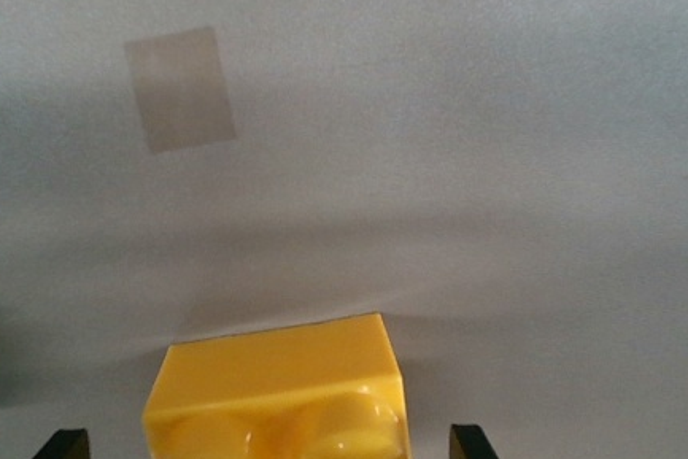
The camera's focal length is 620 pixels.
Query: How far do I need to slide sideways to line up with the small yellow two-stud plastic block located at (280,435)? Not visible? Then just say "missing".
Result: Right: 0.1 inches
